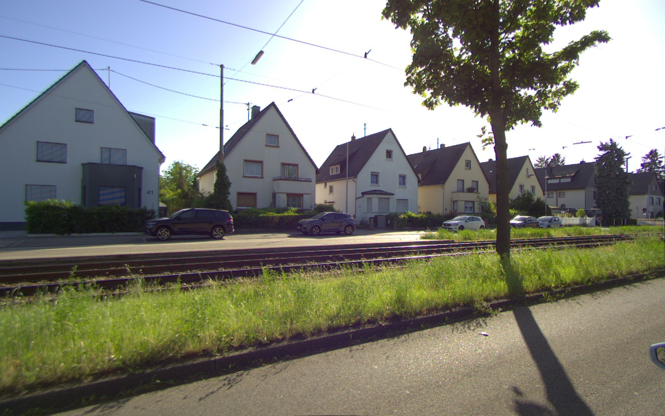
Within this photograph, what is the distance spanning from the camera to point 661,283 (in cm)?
736

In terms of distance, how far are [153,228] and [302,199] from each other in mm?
15313

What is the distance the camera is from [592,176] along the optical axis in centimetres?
6023

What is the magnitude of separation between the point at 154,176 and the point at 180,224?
33.8ft

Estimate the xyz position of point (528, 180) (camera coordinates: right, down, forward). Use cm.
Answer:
(3002, -452, 5289)

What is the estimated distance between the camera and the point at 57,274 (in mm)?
7797

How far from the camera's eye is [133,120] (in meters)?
25.6

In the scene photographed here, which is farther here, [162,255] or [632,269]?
[162,255]

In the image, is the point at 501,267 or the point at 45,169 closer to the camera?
the point at 501,267

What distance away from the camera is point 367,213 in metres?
36.2

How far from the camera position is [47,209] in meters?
18.6

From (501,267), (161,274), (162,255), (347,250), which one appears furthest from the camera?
(347,250)

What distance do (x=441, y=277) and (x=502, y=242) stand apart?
8.55 feet

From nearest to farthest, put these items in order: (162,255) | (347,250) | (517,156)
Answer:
(162,255)
(347,250)
(517,156)

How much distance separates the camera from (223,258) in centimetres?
1113

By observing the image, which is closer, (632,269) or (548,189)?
(632,269)

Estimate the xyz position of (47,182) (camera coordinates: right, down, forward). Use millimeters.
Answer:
(-19435, -1836, 23084)

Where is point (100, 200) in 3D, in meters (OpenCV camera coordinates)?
(-16.23, -0.64, 23.59)

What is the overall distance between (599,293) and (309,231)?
19005mm

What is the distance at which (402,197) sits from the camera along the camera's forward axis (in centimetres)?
3979

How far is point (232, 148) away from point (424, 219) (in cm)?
1877

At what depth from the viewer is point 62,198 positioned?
77.0ft

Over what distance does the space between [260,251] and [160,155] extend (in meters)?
18.7
